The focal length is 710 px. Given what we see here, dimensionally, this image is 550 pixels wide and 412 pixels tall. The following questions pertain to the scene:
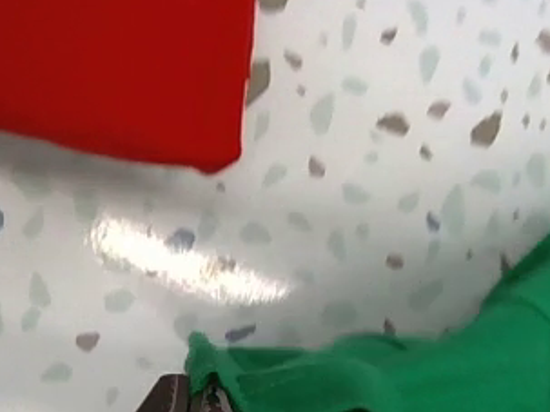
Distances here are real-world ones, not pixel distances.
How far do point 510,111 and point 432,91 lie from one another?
0.051 meters

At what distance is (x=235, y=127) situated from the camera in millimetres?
287

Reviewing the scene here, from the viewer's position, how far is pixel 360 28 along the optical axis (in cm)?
38.9

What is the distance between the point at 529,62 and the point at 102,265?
0.270 m

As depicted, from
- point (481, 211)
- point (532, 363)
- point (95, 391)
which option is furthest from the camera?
point (481, 211)

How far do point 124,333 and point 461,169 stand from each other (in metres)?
0.205

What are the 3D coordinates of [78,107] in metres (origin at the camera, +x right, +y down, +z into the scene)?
(-0.074, -0.036, 0.266)

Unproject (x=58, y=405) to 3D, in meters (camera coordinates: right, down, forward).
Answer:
(-0.100, 0.092, 0.313)

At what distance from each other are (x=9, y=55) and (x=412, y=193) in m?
0.221

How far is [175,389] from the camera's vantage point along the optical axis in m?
0.131

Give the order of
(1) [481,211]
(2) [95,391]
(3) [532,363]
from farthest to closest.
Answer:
1. (1) [481,211]
2. (3) [532,363]
3. (2) [95,391]

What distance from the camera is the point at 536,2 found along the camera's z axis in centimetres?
43.1

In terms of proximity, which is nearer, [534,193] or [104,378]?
[104,378]

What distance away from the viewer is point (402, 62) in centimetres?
39.6

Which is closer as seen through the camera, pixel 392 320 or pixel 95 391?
pixel 95 391

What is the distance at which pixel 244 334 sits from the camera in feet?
1.139

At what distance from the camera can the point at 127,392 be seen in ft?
1.065

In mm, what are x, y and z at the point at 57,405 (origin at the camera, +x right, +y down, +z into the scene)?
(-100, 92, 313)

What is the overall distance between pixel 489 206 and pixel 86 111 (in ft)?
0.781

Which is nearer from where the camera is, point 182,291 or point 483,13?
point 182,291

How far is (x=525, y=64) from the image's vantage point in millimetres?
424

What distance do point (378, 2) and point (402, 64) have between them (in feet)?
0.115

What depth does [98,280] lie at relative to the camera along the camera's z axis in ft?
1.071
